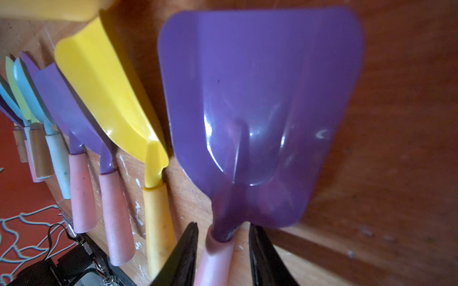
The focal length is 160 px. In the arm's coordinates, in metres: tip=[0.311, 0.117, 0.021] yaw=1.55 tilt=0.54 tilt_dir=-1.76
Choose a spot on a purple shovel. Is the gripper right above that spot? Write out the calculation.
Purple shovel: at (244, 69)
Where the gripper would land: (225, 231)
Gap right in the image ~ 0.009 m
Gap up in the image ~ 0.082 m
Image right, in the arm's axes = (cos(yaw), sin(yaw)) = (cos(1.55), sin(1.55)) = (0.021, 1.000)
Image up, in the arm's axes = (-sin(yaw), cos(yaw)) = (-1.000, 0.021)
Move = gap right * image right + gap up * image up = 0.009 * (0.021, 1.000) + 0.082 * (-1.000, 0.021) = (-0.082, 0.011) m
Target = tip + move = (0.311, 0.117) + (-0.082, 0.011) = (0.229, 0.128) m
Distance to move = sqrt((-0.082)**2 + 0.011**2) = 0.083 m
Lined up (within 0.02 m)? 0.083 >= 0.02, so no
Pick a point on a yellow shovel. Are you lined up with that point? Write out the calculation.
Yellow shovel: at (93, 61)
Where the gripper would land: (225, 231)
Gap right in the image ~ -0.089 m
Gap up in the image ~ 0.087 m
Image right, in the arm's axes = (cos(yaw), sin(yaw)) = (cos(1.55), sin(1.55)) = (0.021, 1.000)
Image up, in the arm's axes = (-sin(yaw), cos(yaw)) = (-1.000, 0.021)
Move = gap right * image right + gap up * image up = -0.089 * (0.021, 1.000) + 0.087 * (-1.000, 0.021) = (-0.089, -0.087) m
Target = tip + move = (0.311, 0.117) + (-0.089, -0.087) = (0.222, 0.030) m
Distance to move = sqrt((-0.089)**2 + (-0.087)**2) = 0.124 m
Lined up (within 0.02 m)? 0.124 >= 0.02, so no
